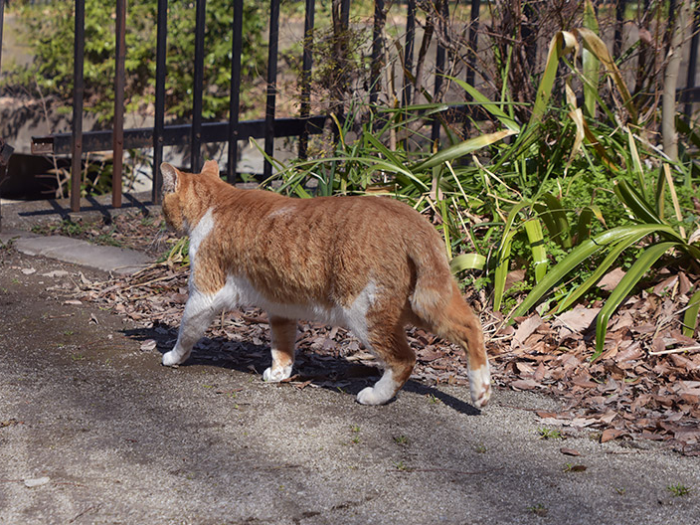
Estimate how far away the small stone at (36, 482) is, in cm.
232.4
